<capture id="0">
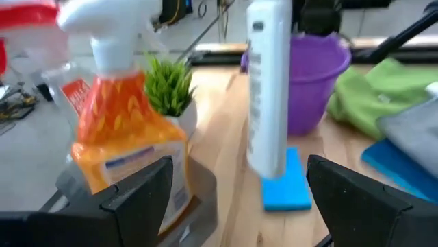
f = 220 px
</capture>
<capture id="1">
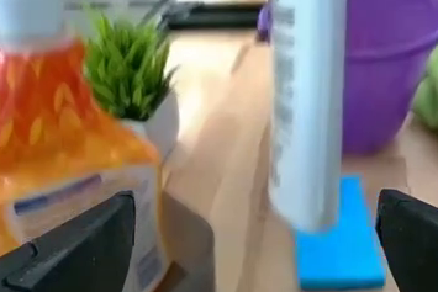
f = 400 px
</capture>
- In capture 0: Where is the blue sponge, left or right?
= right
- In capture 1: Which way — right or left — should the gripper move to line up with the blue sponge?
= right
